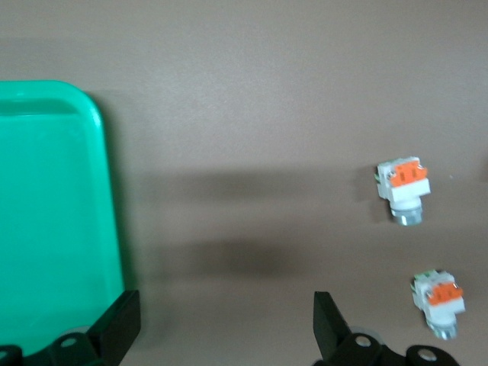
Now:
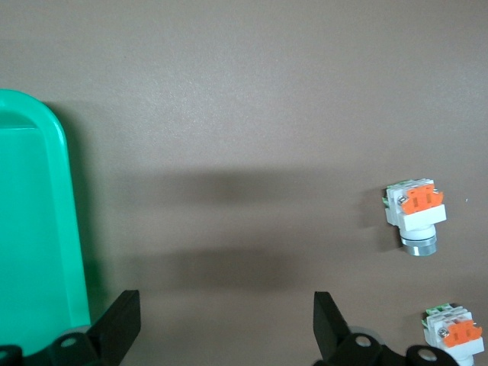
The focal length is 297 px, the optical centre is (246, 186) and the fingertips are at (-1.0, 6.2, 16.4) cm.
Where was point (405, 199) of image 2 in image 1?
[393, 173]
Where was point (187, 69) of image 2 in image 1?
[202, 61]
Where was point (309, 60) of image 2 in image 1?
[308, 52]
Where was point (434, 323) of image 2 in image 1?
[421, 286]
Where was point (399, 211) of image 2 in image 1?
[388, 185]
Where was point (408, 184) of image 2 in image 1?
[397, 162]
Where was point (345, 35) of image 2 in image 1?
[340, 29]
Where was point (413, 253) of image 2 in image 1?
[402, 223]
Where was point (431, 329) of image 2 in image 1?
[419, 292]
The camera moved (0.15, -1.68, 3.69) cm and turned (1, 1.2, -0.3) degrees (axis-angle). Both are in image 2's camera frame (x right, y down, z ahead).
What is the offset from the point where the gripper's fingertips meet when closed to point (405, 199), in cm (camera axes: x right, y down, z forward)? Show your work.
In image 1: (393, 173)
Lens distortion: small
Without the rotation = (393, 173) rotated by (-1, -1.2, 0.3) degrees = (385, 179)
Disparity in x = 385 - 405 = -20 px
Pixels from centre = 385 - 246 = 139 px
Depth = (focal length * move right - pixels from centre * move ahead) / disparity = (297 * 0.15 - 139 * 3.69) / (-20) = (44.55 - 512.91) / (-20) = -468.36 / (-20) = 23.4 cm
Right of the camera: about 12.7 cm
Down from the camera: about 1.0 cm
Offset = (right, down, depth) - fingertips = (12.7, 1.0, 23.4) - (-1.0, 6.2, 16.4) = (13.7, -5.2, 7.0) cm
Between the fingers? no
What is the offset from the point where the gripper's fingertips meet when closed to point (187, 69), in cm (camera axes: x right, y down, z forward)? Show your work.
In image 1: (202, 61)
Lens distortion: small
Without the rotation = (202, 61) rotated by (-1, -1.2, 0.3) degrees = (197, 66)
Disparity in x = 197 - 187 = 10 px
Pixels from centre = 197 - 246 = -49 px
Depth = (focal length * move right - pixels from centre * move ahead) / disparity = (297 * 0.15 - (-49) * 3.69) / 10 = (44.55 - (-180.81)) / 10 = 225.36 / 10 = 22.5 cm
Right of the camera = (x - centre x) * depth / focal length = (187 - 246) * 22.5 / 297 = -4.5 cm
Down from the camera = (y - centre y) * depth / focal length = (69 - 186) * 22.5 / 297 = -8.9 cm
Offset = (right, down, depth) - fingertips = (-4.5, -8.9, 22.5) - (-1.0, 6.2, 16.4) = (-3.5, -15.1, 6.1) cm
Between the fingers? no
